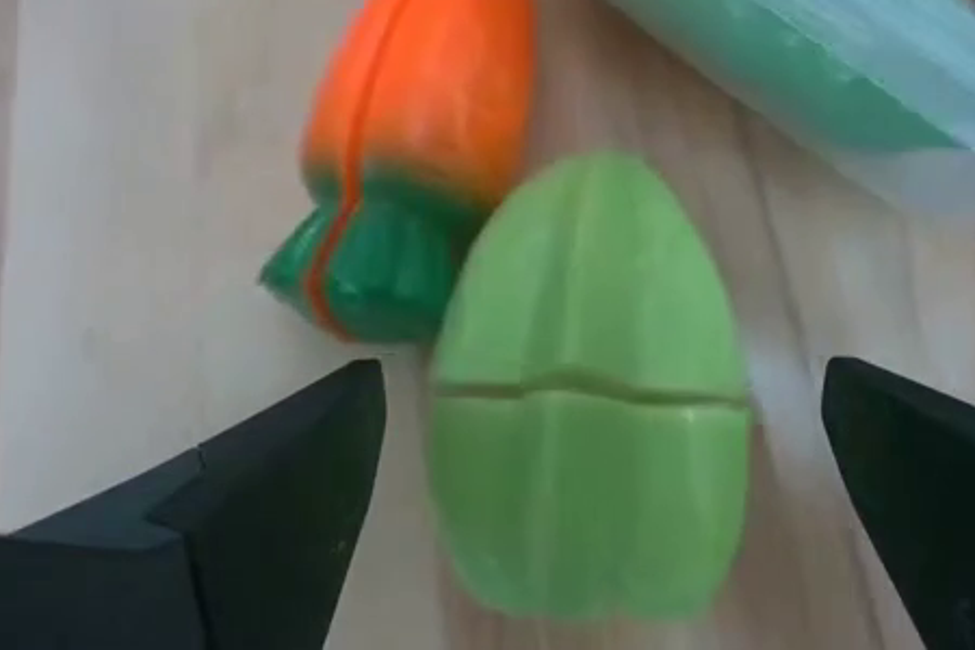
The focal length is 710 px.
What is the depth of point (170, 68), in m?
0.16
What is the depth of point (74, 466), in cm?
13.9
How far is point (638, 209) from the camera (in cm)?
11.2
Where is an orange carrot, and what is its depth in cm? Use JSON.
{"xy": [430, 76], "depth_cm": 11.9}
